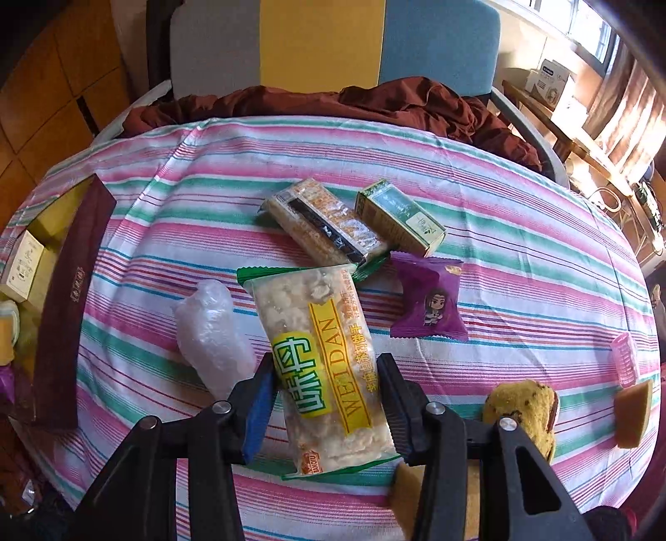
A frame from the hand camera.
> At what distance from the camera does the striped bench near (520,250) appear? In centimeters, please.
20.8 centimeters
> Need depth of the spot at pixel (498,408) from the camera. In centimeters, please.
11.7 centimeters
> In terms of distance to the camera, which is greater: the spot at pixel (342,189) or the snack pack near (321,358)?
the spot at pixel (342,189)
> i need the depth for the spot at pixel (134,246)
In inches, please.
8.1 inches
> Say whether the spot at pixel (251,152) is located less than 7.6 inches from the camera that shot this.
no
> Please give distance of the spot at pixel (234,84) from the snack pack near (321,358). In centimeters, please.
94.5 centimeters
